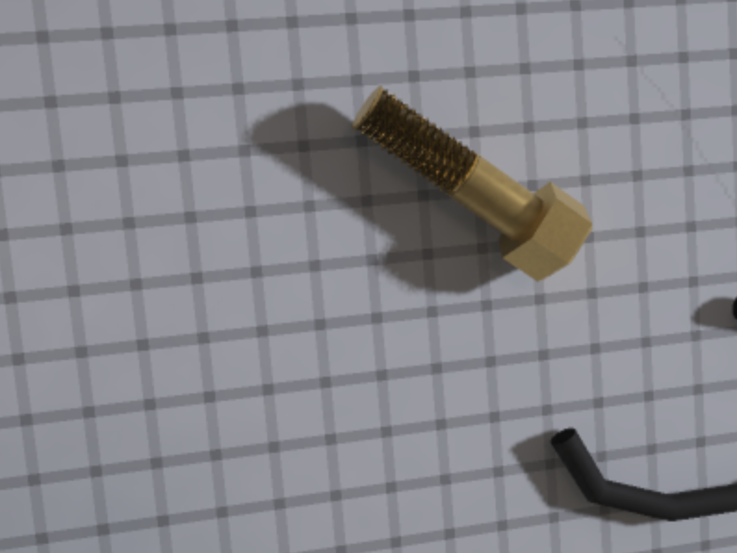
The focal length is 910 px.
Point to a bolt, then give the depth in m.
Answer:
(520,214), 0.145 m

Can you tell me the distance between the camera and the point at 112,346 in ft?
0.453

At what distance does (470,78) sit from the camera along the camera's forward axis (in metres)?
0.152

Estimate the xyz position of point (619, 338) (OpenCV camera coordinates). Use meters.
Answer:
(0.043, 0.011, 0.161)

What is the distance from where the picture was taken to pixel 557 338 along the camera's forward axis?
6.22 inches

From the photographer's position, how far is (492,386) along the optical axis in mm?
155

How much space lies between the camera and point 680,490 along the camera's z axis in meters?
0.165

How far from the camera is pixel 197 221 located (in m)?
0.141

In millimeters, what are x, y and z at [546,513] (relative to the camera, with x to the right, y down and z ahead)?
(31, 41, 159)

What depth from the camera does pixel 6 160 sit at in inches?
5.24

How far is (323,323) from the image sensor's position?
0.147m

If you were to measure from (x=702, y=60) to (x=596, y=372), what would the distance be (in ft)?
0.183
